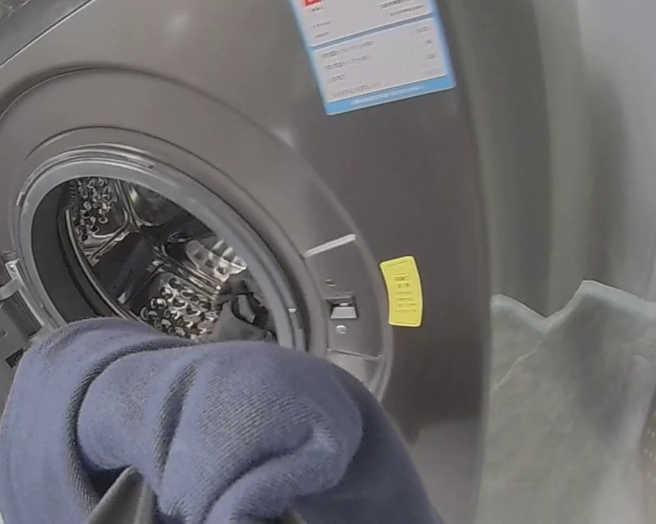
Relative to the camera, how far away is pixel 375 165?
0.24 meters

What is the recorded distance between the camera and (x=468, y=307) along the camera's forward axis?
0.28 meters

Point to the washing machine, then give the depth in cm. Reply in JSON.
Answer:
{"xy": [217, 78], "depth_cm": 22.5}

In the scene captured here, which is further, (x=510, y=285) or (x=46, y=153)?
(x=510, y=285)

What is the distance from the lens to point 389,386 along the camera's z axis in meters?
0.34

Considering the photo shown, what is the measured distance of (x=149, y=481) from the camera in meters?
0.07

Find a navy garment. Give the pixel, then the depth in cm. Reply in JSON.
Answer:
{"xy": [182, 417], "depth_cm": 7.3}

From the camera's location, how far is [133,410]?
77 millimetres

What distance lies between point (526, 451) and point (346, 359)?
0.50m

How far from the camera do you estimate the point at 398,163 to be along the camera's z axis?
0.23 meters

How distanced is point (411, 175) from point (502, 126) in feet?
1.95

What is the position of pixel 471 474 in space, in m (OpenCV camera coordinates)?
(0.143, 0.194, 0.382)

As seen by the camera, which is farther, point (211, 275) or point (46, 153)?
point (211, 275)

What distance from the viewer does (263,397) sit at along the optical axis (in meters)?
0.07

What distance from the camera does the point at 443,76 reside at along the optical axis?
0.20 metres

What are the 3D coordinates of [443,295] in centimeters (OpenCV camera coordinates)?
(7.5, 2.2, 27.8)

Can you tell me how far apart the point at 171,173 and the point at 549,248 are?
2.412ft

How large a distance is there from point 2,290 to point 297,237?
0.37 metres

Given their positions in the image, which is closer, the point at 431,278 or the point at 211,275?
the point at 431,278
